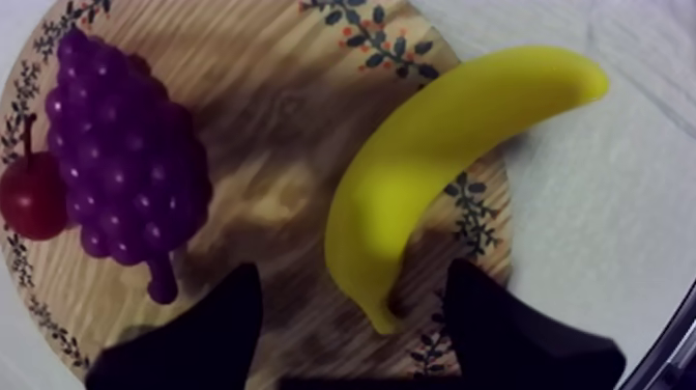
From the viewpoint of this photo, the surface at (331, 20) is 17.6 centimetres away.
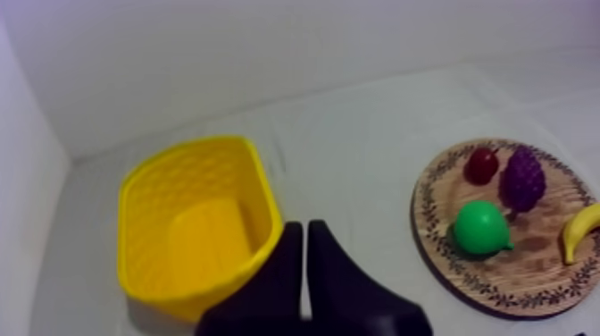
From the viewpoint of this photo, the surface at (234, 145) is 47.3 centimetres away.
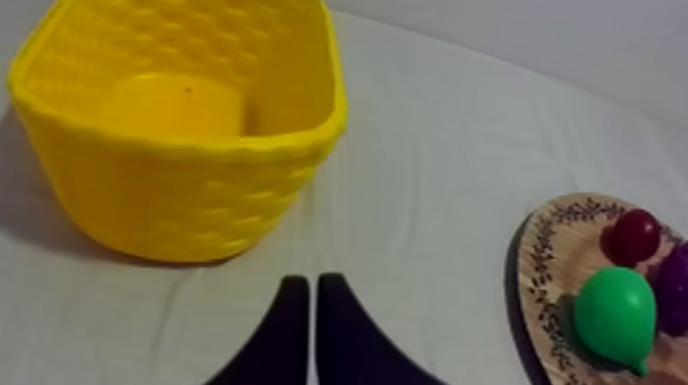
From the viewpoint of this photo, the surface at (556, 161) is 58.1 centimetres away.
